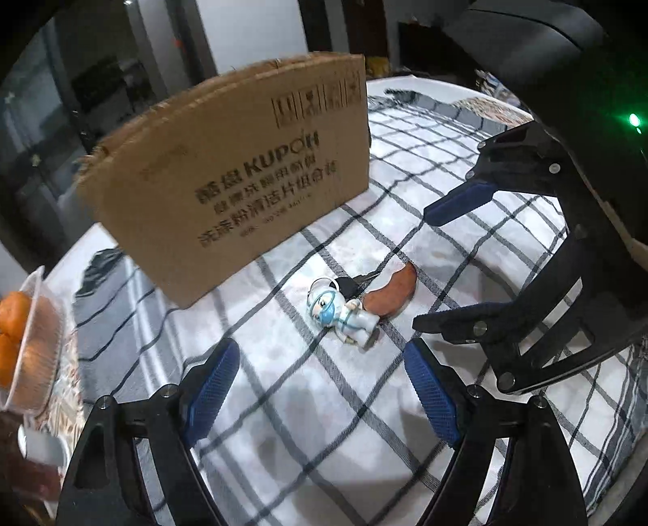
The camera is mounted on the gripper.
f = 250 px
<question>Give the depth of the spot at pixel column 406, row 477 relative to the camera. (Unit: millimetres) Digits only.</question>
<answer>107</answer>
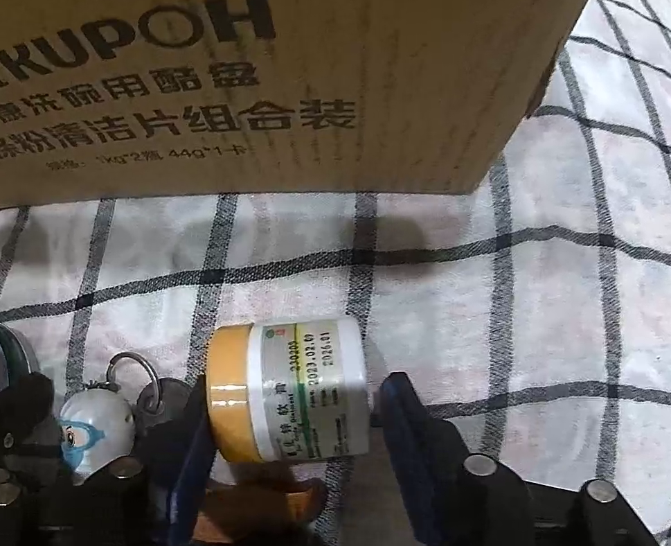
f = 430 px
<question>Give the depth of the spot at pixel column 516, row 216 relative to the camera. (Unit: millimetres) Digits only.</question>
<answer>147</answer>
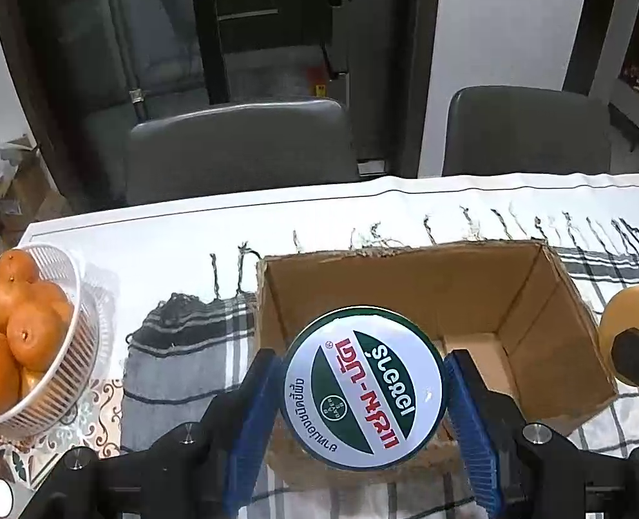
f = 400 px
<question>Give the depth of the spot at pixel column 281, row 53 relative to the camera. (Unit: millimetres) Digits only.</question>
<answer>2920</answer>
